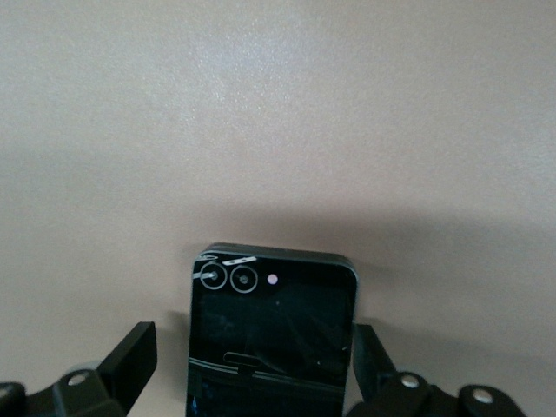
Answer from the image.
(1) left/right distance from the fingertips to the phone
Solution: 0.8 centimeters right
